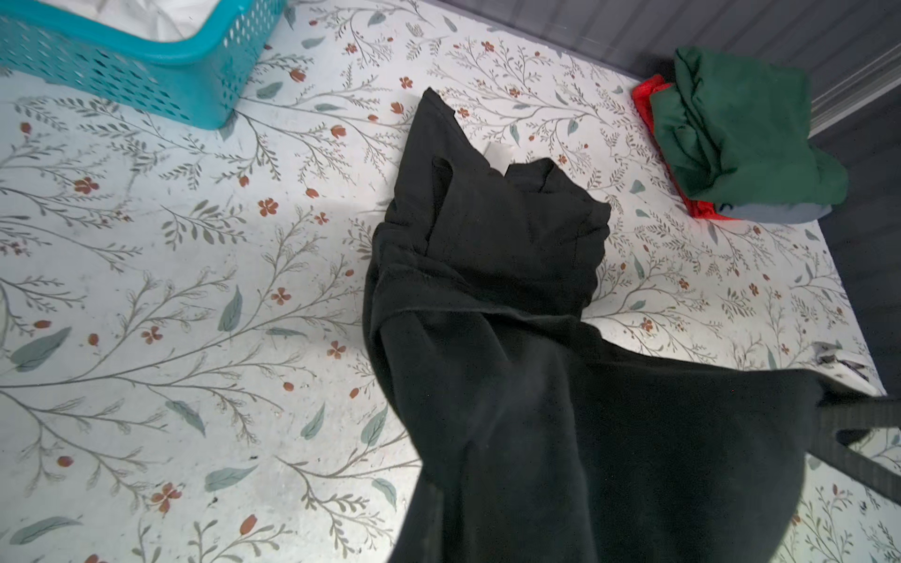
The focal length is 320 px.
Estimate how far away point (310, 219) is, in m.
0.291
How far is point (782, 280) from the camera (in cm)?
46.1
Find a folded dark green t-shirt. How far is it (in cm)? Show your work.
Position in the image: (740, 127)
Edge pixels: (700, 48), (785, 224)
Size in the image = sqrt((785 - 700)^2 + (224 - 48)^2) = 195 px
Real size: about 26.3 cm
Distance from the camera = focal length * real size / size in the image = 320 * 26.3 / 195 = 43.2 cm
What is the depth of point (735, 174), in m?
0.377
